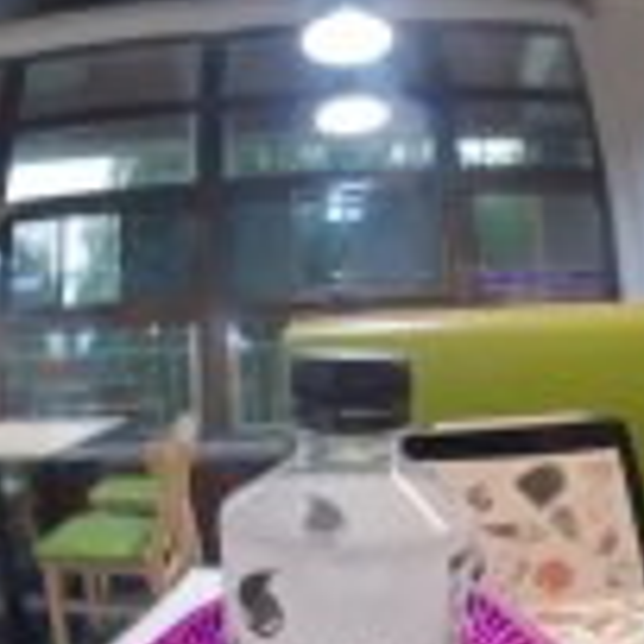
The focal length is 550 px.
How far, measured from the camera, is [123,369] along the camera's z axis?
284.0 cm

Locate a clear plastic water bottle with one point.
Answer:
[337,615]

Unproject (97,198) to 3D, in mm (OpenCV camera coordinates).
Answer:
(-1313, -740, 3002)

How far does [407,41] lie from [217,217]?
155.2cm

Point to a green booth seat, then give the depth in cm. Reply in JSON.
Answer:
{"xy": [584, 381], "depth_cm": 107.7}

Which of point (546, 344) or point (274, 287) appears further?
point (274, 287)

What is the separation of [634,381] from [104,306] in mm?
2644

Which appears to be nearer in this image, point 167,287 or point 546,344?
point 546,344

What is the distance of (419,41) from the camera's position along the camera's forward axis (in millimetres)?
2978

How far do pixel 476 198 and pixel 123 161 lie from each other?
6.642 feet

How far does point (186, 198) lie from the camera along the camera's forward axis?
2.948 m

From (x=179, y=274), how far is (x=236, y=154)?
0.738 metres

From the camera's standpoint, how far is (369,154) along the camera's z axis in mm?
2896

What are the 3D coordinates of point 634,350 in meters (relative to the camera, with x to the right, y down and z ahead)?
(0.681, 0.050, 1.068)

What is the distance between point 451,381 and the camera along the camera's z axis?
3.645ft

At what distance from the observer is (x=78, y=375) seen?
285.2 cm

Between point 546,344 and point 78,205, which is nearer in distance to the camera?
point 546,344

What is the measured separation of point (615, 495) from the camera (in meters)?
0.602

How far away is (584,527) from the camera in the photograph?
0.595 m
